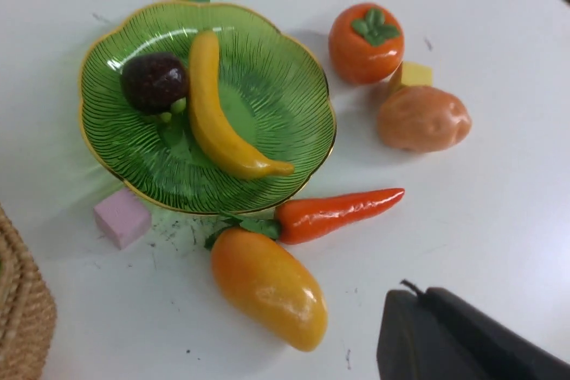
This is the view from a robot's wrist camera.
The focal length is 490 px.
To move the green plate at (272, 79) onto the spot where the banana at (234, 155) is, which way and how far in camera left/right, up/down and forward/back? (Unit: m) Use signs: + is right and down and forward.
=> (-0.042, 0.089, -0.083)
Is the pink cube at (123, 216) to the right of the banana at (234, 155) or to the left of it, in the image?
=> left
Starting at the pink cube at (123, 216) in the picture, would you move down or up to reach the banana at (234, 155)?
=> up
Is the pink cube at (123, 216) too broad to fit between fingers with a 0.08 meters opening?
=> Nope
